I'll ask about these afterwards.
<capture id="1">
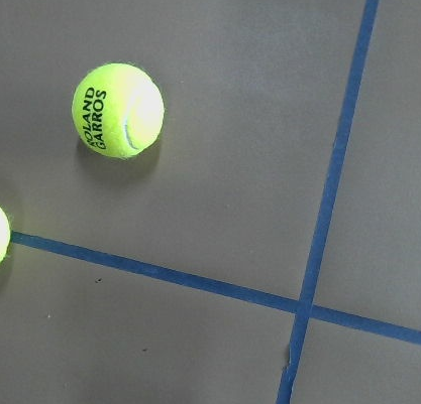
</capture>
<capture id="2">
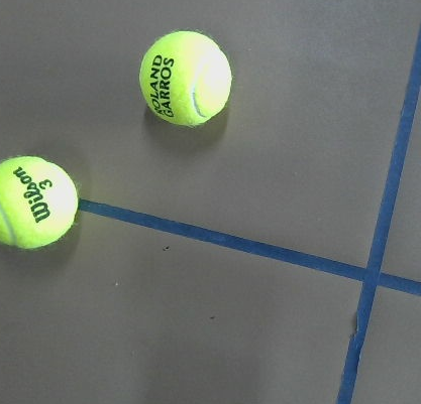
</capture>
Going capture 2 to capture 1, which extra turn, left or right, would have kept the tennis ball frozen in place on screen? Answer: left
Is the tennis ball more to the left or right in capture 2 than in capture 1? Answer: right
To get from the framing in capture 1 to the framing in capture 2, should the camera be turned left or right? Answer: left
